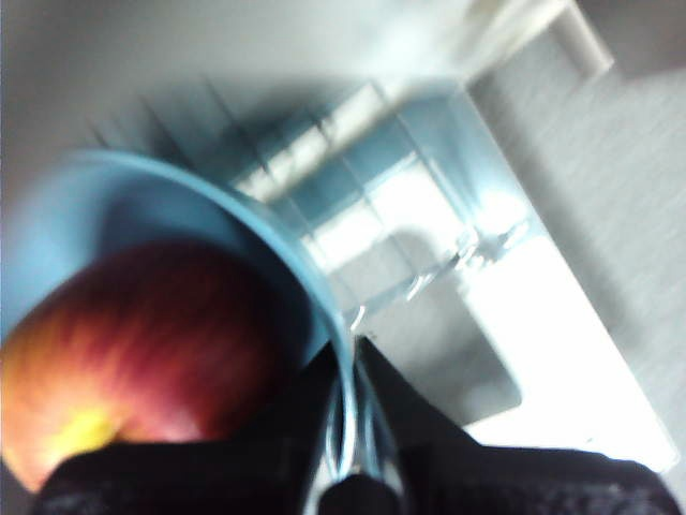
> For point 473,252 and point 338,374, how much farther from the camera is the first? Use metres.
0.115 m
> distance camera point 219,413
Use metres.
0.105 m
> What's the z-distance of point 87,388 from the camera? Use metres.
0.101 m
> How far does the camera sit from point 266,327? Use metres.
0.123 m
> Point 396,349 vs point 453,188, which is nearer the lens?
point 453,188
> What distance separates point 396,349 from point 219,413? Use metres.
0.153 m
